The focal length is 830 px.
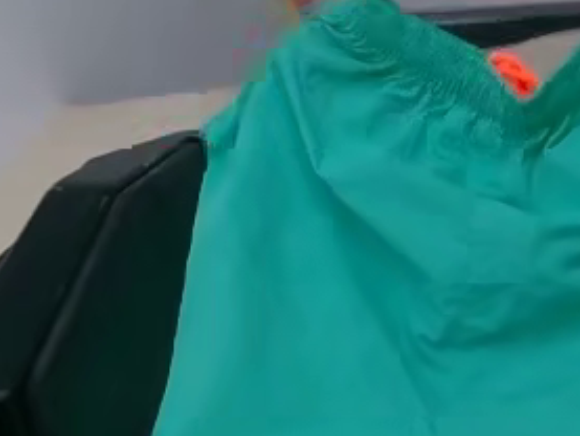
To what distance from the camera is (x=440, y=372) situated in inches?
14.47

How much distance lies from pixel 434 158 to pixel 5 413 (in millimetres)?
332

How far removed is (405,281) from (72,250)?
0.316 metres

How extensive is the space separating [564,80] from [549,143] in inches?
1.20

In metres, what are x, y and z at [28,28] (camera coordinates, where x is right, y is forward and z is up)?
(-0.257, 0.831, 0.188)

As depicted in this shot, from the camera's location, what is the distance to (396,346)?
37.9cm

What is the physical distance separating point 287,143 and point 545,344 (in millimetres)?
149

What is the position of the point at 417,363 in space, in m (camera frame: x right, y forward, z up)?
(0.057, 0.374, -0.065)

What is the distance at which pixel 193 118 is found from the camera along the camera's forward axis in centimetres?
77.0

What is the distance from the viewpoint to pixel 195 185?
3.98 inches

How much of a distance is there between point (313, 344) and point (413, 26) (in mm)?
152

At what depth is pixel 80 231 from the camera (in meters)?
0.075

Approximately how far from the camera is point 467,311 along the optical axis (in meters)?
0.363

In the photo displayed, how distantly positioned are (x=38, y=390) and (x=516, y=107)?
0.337 metres

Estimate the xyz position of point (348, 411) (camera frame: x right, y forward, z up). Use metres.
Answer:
(0.026, 0.365, -0.083)

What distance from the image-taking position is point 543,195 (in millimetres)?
369

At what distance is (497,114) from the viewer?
37.6 centimetres

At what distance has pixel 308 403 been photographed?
0.367m
